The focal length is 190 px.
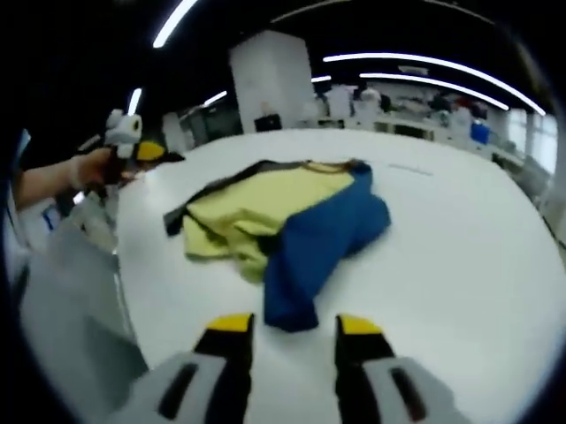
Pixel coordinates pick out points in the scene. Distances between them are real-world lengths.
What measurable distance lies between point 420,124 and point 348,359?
261.1cm

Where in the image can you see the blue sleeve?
(323, 238)

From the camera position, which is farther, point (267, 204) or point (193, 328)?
point (267, 204)

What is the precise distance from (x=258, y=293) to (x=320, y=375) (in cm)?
9.5

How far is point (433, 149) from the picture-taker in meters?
0.57

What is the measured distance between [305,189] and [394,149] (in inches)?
18.02

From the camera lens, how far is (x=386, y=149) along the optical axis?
21.26 inches

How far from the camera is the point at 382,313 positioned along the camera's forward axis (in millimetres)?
130

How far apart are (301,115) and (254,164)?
111.23 inches

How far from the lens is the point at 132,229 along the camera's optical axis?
1.090 ft

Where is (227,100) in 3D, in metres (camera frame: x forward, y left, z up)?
(3.973, 1.747, 3.542)

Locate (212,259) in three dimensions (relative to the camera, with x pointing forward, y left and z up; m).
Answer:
(0.214, 0.098, -0.038)

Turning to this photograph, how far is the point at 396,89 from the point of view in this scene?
3.75 m

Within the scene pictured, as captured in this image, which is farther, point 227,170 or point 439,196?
point 227,170

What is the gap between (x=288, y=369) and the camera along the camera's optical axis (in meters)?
0.11

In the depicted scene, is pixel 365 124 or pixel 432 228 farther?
pixel 365 124

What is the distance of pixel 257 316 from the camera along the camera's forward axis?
0.481ft

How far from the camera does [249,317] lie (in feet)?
0.33
